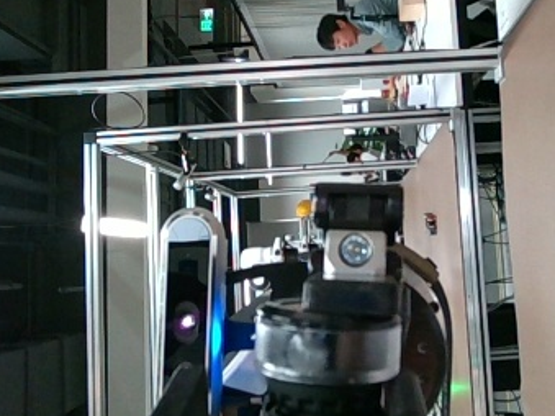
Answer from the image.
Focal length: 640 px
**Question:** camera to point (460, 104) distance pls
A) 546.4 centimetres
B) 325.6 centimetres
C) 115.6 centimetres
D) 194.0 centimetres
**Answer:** D

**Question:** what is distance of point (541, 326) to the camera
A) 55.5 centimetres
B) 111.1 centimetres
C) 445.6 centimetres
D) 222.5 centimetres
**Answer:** B

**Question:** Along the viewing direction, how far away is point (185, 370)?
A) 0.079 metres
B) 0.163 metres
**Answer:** B

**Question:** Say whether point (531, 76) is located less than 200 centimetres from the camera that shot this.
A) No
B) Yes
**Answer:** B

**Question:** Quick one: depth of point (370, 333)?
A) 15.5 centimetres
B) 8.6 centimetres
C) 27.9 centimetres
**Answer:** A

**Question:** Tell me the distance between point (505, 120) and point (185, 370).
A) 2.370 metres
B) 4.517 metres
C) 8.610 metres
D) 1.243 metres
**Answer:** D

